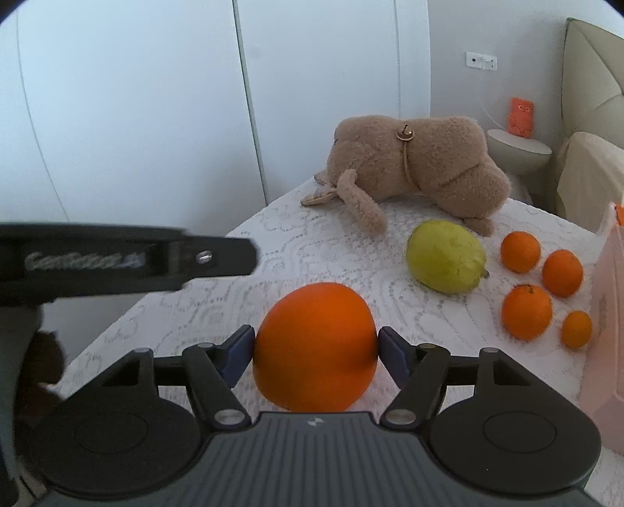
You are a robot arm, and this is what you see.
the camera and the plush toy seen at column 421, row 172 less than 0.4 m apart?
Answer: yep
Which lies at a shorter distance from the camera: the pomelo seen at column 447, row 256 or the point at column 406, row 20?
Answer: the pomelo seen at column 447, row 256
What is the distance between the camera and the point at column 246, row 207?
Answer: 0.624 m
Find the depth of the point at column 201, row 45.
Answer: 0.375 m
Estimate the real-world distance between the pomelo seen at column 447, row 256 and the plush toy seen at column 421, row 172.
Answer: 0.122 m
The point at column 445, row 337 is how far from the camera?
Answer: 0.191 m
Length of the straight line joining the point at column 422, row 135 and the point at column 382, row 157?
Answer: 0.049 m
